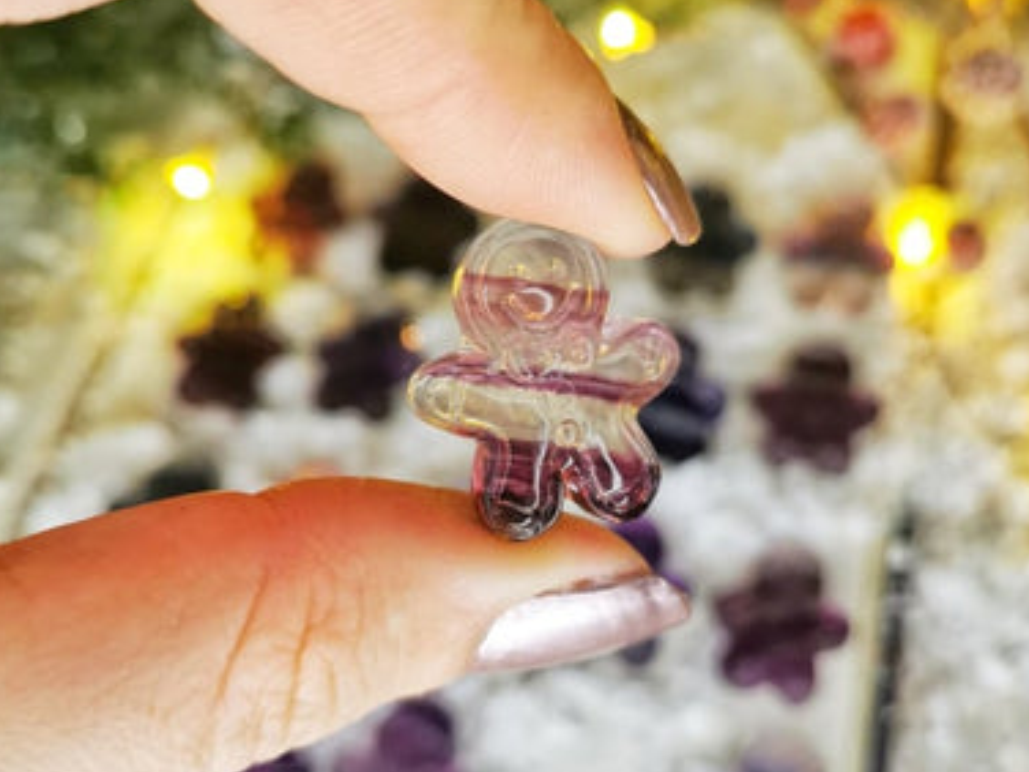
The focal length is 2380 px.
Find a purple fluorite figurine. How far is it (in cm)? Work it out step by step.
Position in the image: (545, 381)
Opposite edges: (513, 223), (587, 510)
Size in the image = √((587 − 513)² + (510 − 223)²) = 296 px
Real size ≈ 2.0 cm
Depth = focal length × real size / size in the image = 2380 × 2.0 / 296 = 16.1 cm
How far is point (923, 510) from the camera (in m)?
0.184
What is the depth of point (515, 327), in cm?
16.0
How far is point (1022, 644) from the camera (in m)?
0.180
